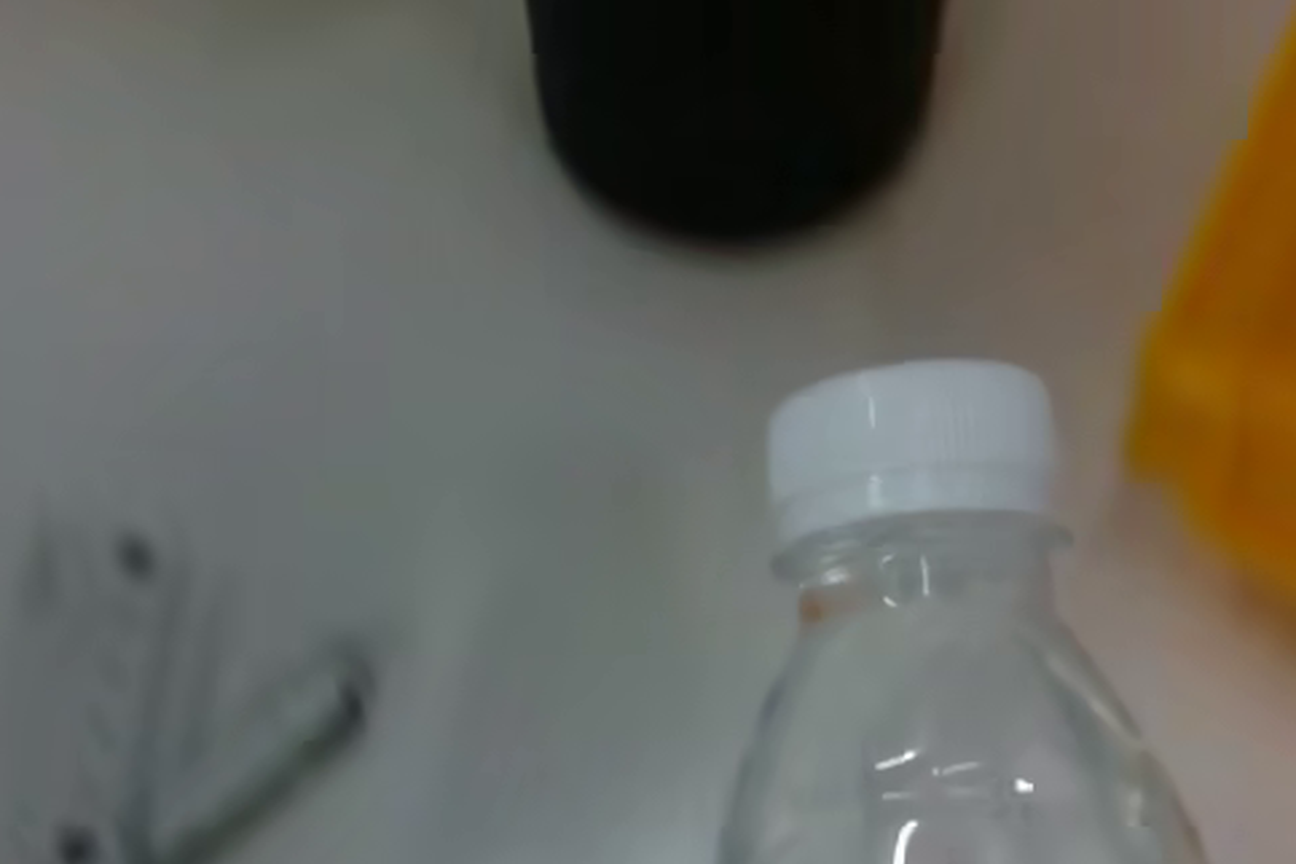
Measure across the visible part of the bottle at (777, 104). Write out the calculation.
True size ≈ 7.5 cm
Endpoints: (543, 104), (924, 104)
Apparent size = 924 - 543 = 381 px
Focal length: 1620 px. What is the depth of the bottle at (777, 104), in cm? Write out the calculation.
Depth = focal length · true size / apparent size = 1620 · 7.5 / 381 = 31.9 cm
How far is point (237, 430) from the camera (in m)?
0.32
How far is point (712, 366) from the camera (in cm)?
31.5
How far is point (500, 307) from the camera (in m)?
0.32
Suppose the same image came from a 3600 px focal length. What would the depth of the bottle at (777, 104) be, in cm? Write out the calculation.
Depth = focal length · true size / apparent size = 3600 · 7.5 / 381 = 70.9 cm
